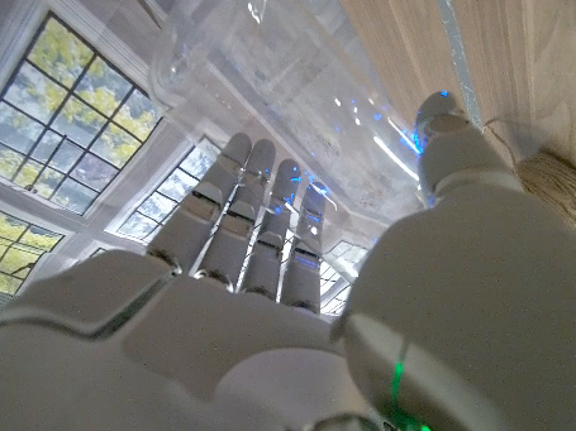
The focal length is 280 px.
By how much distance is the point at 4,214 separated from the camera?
1.621ft

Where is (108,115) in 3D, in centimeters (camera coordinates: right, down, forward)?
(-27.6, -14.1, 43.3)

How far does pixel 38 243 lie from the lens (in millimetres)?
553

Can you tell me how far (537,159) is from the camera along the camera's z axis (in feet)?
0.810

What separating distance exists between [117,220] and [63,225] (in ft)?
0.307

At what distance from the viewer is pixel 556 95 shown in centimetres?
19.5

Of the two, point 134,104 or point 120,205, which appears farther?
point 120,205

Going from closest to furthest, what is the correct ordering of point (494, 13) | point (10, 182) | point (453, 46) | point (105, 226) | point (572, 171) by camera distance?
point (494, 13)
point (572, 171)
point (453, 46)
point (10, 182)
point (105, 226)

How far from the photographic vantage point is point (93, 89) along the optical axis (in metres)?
0.407

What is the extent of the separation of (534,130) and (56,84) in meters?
0.558

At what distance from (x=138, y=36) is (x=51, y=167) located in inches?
9.96

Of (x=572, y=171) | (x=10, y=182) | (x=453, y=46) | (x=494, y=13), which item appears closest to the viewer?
(x=494, y=13)

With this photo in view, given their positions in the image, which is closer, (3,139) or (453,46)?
(453,46)

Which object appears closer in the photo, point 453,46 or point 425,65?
point 453,46

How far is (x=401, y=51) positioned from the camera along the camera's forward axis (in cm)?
37.2

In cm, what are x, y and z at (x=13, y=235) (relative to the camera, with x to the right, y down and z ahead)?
(-52.4, 3.6, 52.7)

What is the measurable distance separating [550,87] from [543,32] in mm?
41

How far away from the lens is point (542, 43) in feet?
0.581

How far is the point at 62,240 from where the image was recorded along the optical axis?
0.561 meters

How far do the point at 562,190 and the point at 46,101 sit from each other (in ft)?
1.974

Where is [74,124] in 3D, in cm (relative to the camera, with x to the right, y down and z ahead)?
(-32.5, -12.7, 42.7)

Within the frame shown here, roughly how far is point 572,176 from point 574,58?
0.101 m

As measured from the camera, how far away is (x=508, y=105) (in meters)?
0.248
